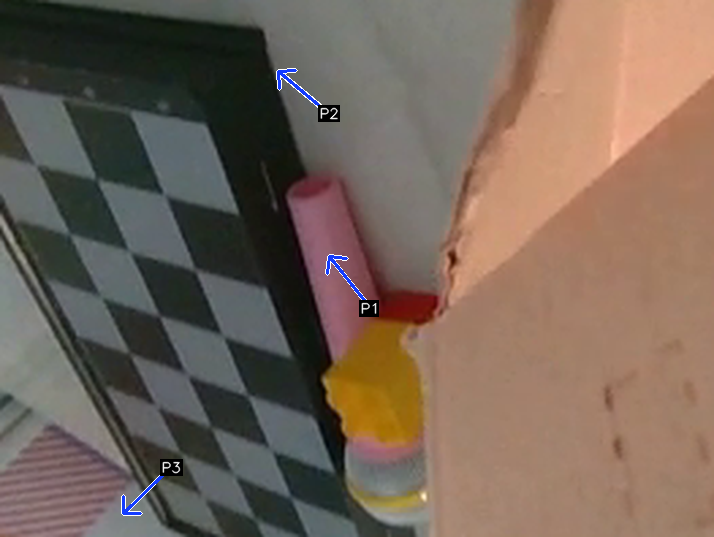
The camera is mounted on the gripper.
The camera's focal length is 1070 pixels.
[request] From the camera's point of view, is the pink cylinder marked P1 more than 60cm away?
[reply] no
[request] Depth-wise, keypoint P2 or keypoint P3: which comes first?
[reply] keypoint P2
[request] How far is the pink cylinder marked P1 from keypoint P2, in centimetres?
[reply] 7.7cm
